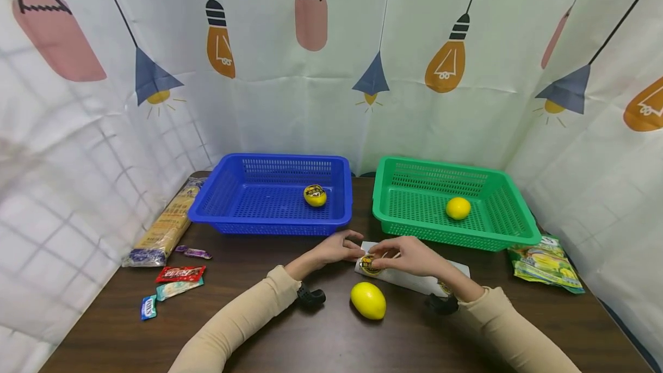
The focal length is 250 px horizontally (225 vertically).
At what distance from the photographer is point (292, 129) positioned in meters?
0.750

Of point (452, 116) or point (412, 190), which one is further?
point (412, 190)

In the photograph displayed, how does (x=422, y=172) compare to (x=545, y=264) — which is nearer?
(x=545, y=264)

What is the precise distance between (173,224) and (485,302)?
654mm

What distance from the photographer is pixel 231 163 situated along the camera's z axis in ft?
2.285

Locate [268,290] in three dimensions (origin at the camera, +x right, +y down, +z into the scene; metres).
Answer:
(-0.106, 0.194, 0.428)

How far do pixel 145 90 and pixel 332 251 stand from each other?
0.579m

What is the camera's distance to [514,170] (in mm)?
813

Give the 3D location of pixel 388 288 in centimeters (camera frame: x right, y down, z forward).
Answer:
(12.0, 23.9, 53.0)

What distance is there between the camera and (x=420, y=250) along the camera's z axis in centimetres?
44.5

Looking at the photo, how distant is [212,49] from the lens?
60.6 cm

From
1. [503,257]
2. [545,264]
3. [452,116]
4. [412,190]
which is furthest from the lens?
[412,190]

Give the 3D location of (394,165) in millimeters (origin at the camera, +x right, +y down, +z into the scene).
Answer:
(181, -68, 723)

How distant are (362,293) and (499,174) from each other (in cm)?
51.1

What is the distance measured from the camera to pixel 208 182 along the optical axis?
0.615 m

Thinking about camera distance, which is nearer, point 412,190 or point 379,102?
point 379,102

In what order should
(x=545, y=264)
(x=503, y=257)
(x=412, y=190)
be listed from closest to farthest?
(x=545, y=264) → (x=503, y=257) → (x=412, y=190)

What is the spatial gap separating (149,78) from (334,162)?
19.21 inches

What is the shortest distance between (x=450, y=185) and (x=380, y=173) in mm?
239

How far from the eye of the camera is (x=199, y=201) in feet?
1.859

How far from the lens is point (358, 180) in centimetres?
80.4

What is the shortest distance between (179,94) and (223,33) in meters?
0.214

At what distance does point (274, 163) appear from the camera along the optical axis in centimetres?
75.5
